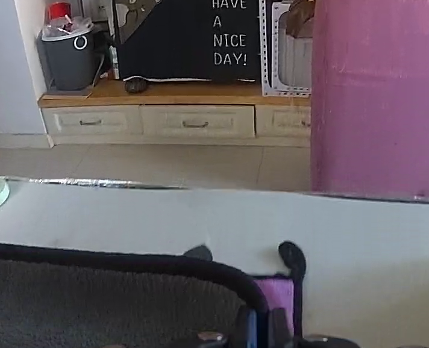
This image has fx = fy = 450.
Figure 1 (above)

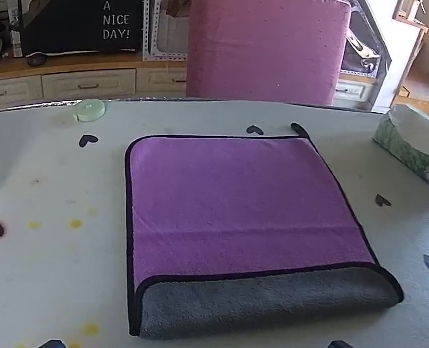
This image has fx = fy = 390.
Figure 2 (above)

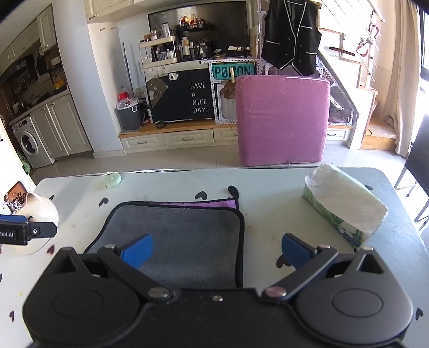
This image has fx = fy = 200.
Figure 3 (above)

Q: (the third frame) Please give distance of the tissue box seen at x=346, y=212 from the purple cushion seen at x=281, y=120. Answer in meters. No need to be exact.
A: About 1.3 m, straight-line.
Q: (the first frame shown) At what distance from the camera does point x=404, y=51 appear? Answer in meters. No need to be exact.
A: Roughly 1.3 m.
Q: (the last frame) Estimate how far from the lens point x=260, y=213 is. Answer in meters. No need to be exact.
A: About 0.4 m.
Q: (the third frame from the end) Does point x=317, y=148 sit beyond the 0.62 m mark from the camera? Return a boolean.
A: true
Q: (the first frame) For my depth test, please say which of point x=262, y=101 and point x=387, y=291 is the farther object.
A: That's point x=262, y=101.
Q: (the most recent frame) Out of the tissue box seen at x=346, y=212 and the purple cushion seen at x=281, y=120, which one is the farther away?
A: Farther: the purple cushion
